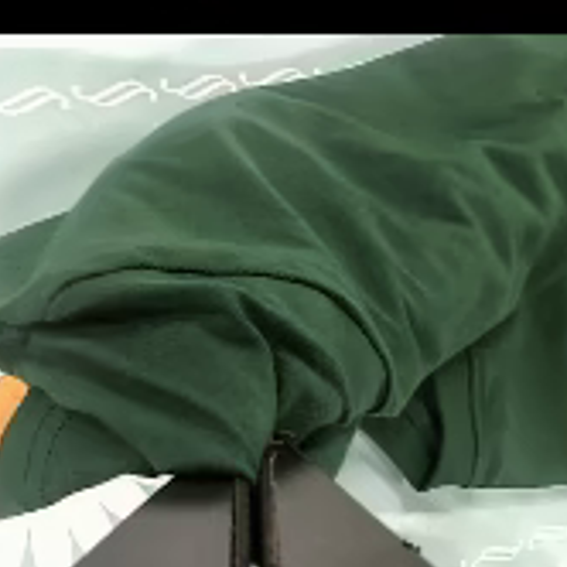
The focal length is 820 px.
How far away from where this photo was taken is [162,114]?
31.9 centimetres

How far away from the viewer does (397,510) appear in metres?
0.36

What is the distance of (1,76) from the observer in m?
0.29

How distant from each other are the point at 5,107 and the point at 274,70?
0.11 meters

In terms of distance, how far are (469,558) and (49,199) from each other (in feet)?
0.80

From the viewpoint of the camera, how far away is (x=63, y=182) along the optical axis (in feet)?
0.98

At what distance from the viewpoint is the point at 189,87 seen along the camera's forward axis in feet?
1.06

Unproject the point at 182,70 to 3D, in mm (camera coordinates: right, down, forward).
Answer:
(-39, -83, 324)

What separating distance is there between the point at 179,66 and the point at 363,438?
0.17m

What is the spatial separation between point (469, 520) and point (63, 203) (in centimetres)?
22.8

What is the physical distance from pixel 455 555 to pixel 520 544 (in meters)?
0.04

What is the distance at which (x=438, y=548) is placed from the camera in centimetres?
36.5

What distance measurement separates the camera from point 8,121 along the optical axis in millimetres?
292

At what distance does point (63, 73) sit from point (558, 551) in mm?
314

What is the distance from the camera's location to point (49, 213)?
29.7cm

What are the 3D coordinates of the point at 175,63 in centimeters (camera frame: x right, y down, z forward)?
(-4.2, -8.5, 32.2)

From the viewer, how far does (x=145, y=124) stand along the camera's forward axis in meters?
0.32

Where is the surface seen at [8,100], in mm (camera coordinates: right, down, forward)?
(-97, -65, 292)
